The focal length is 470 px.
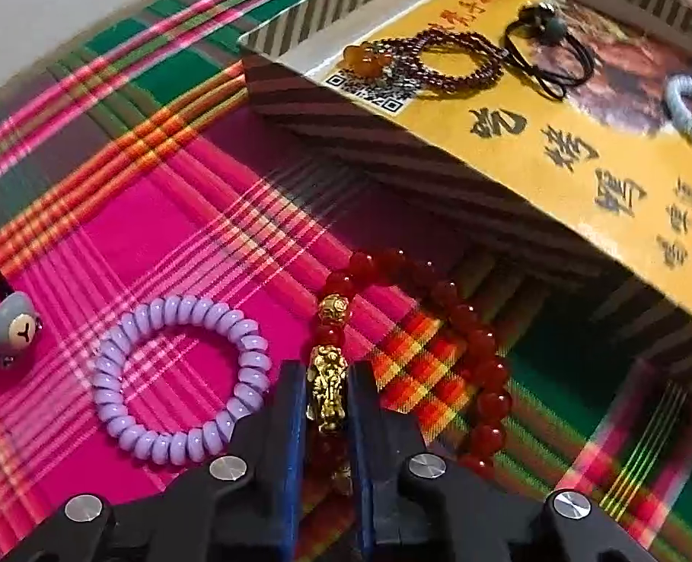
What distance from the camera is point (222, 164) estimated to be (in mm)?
171

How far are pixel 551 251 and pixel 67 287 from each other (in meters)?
0.16

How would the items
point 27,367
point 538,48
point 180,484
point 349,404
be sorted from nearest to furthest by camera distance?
1. point 180,484
2. point 349,404
3. point 27,367
4. point 538,48

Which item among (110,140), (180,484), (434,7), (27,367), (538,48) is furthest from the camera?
(434,7)

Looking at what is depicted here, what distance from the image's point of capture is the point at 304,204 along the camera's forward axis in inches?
6.29

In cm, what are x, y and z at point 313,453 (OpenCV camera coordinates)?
(-0.8, 4.5, 11.7)

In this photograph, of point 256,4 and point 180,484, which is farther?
point 256,4

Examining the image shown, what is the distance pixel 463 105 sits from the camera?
18.1cm

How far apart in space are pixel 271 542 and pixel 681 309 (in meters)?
0.11

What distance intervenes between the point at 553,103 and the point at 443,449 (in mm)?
152

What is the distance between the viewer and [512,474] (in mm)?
116

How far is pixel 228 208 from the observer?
161 mm

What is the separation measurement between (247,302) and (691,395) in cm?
15.0

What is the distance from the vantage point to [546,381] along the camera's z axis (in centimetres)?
12.9

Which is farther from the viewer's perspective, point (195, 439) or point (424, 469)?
point (195, 439)

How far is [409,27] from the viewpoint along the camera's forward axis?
0.21 m

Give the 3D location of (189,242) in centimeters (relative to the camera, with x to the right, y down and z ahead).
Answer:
(-5.4, -1.3, 15.4)

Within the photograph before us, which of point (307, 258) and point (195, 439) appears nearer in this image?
point (195, 439)

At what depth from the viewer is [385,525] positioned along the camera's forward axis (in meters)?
0.07

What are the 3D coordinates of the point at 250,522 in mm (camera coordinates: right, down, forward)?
(-16, 41, 71)

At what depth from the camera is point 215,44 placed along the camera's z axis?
214 mm

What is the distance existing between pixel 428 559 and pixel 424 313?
8.2cm

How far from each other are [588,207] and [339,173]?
0.09m
